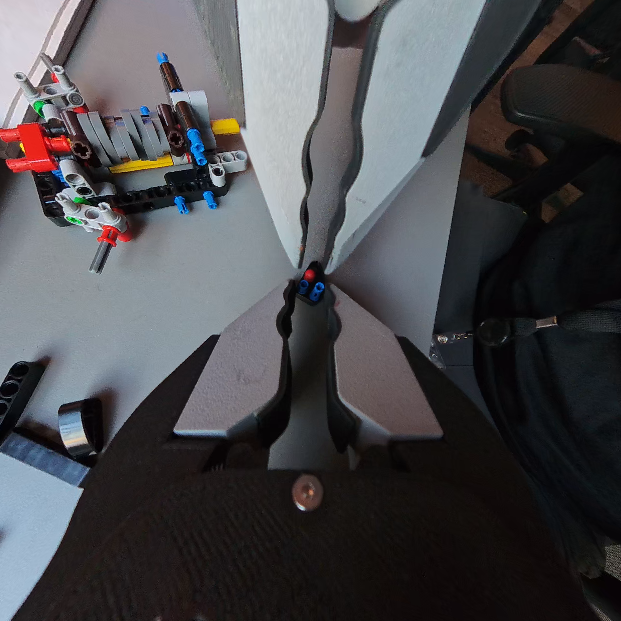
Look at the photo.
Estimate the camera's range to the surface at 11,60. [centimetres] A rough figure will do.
Around 15 centimetres
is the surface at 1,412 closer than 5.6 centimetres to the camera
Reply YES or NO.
NO
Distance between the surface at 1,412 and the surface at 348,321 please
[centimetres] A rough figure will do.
Around 15 centimetres
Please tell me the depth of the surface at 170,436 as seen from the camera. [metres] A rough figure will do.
Around 0.06 metres
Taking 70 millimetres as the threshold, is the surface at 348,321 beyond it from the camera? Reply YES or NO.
YES
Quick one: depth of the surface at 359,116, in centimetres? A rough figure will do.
Around 8 centimetres
